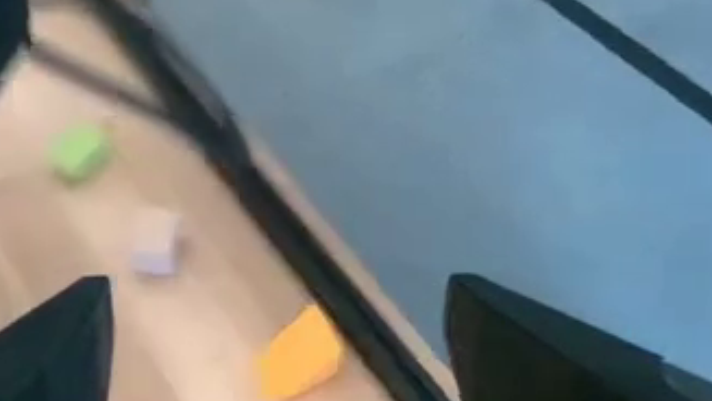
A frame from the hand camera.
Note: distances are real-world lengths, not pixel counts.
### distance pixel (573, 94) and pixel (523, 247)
1.4 ft.

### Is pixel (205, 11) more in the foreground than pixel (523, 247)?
Nope.

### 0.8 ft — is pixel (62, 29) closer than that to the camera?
Nope.

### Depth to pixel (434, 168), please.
4.8 ft.

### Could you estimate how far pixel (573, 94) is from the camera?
5.3 ft.

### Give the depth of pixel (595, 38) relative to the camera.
5.6 ft.

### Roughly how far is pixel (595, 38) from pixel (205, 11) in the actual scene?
2.9 ft.

